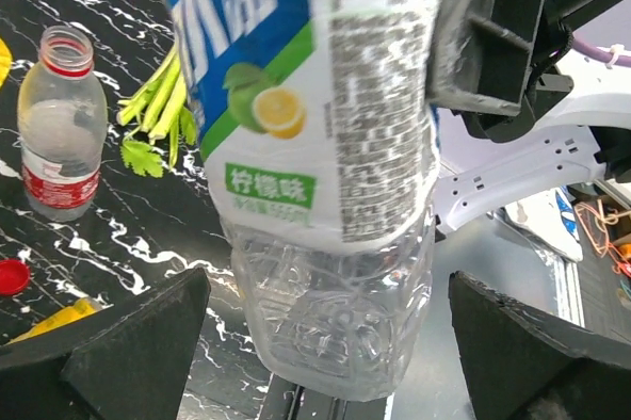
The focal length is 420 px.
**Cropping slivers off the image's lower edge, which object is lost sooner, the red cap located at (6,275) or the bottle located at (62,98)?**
The red cap

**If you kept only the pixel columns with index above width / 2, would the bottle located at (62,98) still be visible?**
No

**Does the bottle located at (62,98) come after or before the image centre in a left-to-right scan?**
Before

